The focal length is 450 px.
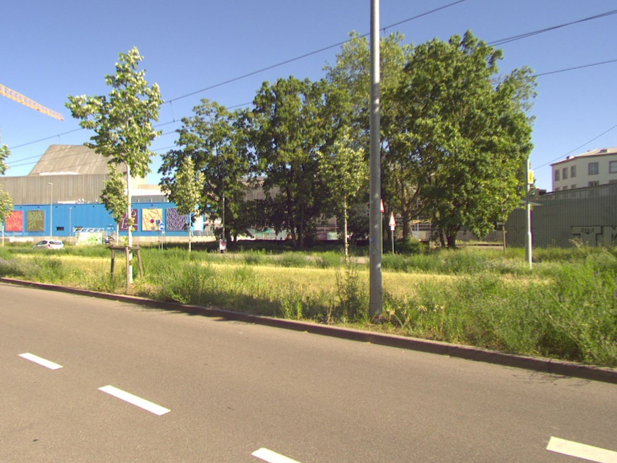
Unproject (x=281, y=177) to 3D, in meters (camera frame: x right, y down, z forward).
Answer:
(-2.41, -4.62, 39.58)

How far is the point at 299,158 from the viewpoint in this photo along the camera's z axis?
36.7m

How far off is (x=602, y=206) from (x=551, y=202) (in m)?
3.01

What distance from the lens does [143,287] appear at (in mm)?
9887

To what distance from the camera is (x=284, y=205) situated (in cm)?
4603

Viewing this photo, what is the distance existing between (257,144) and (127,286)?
1218 inches

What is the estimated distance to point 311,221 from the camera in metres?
45.0

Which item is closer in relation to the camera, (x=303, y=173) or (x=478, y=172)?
(x=478, y=172)

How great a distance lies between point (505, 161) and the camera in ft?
112

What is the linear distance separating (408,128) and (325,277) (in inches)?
1001

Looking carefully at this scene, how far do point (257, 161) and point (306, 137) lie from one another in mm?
9091

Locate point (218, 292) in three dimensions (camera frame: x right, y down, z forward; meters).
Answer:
(-1.82, 1.20, 8.93)

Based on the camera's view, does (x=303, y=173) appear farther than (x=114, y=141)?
Yes

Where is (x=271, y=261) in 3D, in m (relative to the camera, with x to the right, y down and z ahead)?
(-1.72, 1.32, 20.30)

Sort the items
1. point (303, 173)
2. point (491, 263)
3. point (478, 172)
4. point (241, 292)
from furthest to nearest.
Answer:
point (303, 173) > point (478, 172) > point (491, 263) > point (241, 292)

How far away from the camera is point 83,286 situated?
36.3ft

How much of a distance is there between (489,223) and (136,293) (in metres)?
28.4

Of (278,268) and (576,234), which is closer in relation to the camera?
(278,268)

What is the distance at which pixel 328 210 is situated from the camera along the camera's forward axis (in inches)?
1551

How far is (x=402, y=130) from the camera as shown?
35.7 m

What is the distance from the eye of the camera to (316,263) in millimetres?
18161

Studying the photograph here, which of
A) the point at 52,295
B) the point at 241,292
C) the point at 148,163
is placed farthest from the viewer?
the point at 148,163

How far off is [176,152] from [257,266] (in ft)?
87.5
